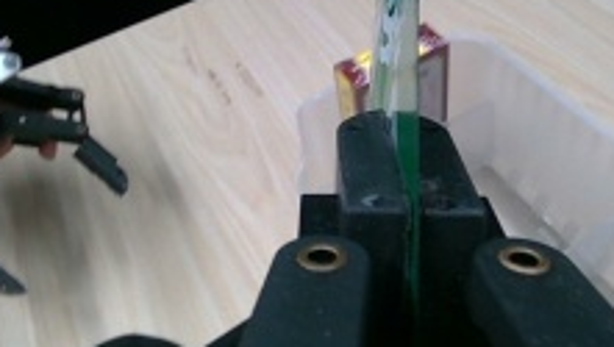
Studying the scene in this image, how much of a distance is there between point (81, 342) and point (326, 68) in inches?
10.76

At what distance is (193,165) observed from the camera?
0.458 meters

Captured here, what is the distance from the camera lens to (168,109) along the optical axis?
1.647ft

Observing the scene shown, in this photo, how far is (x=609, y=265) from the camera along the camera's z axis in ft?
1.133

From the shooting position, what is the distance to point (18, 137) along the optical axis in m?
0.368

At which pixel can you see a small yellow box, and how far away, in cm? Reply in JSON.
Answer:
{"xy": [434, 73], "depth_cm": 32.6}

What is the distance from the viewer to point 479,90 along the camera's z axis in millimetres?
382

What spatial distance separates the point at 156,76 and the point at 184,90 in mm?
35

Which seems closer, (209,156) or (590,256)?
(590,256)

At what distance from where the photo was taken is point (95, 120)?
0.506 metres

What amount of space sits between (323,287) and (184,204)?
38.1cm

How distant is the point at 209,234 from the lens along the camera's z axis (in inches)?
16.46

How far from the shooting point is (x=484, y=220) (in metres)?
0.078

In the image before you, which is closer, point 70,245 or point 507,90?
point 507,90

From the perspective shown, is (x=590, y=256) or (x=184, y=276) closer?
(x=590, y=256)

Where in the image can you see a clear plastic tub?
[573, 184]

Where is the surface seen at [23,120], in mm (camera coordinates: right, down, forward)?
(-170, -32, 365)

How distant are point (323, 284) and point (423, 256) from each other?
18 millimetres

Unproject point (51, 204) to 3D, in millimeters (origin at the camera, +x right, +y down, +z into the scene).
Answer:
(-189, 22, 457)
